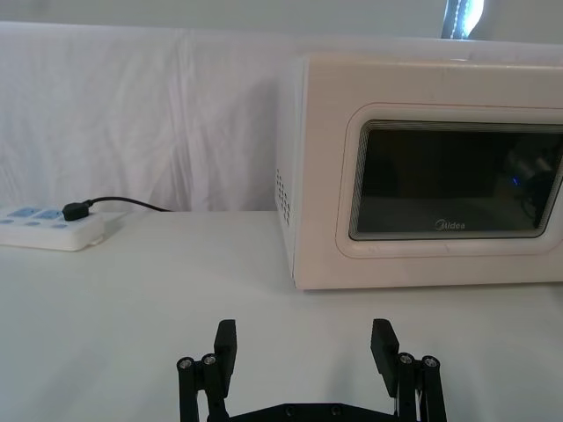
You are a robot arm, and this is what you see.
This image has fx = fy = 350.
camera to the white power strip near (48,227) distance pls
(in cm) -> 47.0 cm.
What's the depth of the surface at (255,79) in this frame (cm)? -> 61.5 cm.
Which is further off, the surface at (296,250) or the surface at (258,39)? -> The surface at (258,39).
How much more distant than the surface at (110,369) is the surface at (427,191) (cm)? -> 7.5 cm.
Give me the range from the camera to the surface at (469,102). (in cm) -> 32.1 cm.
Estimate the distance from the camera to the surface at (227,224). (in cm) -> 57.0 cm.
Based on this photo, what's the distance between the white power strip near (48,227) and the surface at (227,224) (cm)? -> 24.8 cm.
